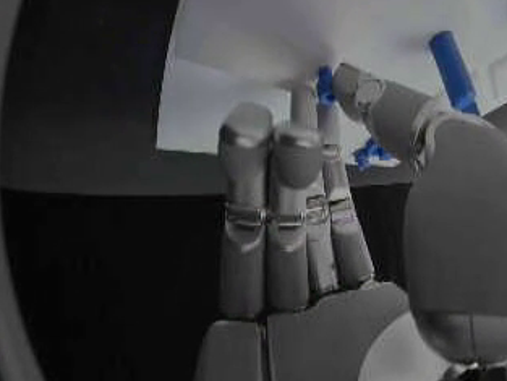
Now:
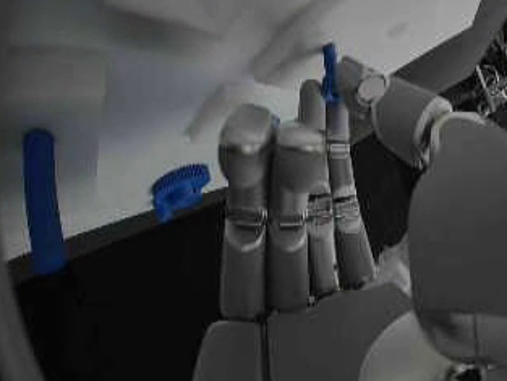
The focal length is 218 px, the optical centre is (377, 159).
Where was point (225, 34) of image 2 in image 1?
[499, 45]
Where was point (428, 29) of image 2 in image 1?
out of view
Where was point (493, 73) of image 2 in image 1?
out of view
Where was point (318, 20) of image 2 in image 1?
out of view
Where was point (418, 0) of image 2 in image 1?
out of view
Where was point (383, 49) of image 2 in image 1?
out of view
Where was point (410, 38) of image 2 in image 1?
out of view
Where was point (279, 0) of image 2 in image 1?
out of view
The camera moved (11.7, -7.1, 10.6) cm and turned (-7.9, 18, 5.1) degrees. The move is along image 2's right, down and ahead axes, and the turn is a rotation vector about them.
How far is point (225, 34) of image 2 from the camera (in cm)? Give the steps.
Same point in image 1: (499, 45)
Lens distortion: too large to triangulate
Depth by eye ≈ 7.9 cm
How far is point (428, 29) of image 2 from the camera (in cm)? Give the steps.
Same point in image 1: out of view, so can't triangulate
Depth by eye ≈ 18.0 cm
